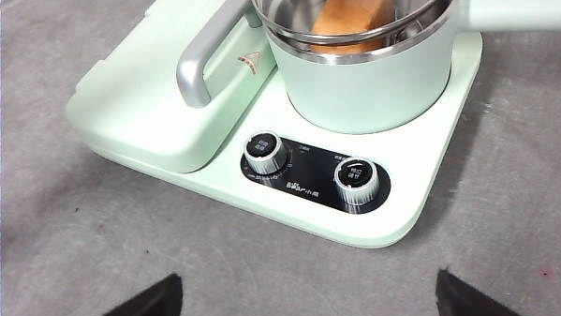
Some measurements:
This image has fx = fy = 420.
(1) If the gripper needs to reach the steamer located at 375,84, does it go right or left from the camera's viewpoint?
Solution: right
(2) Compared with the orange-brown potato located at 351,10, does the steamer located at 375,84 have more room between it and the photo's top edge?
Solution: yes
(3) Right or left: which direction should I push the steamer located at 375,84 to widen its gap from the photo's centre line?
Solution: right
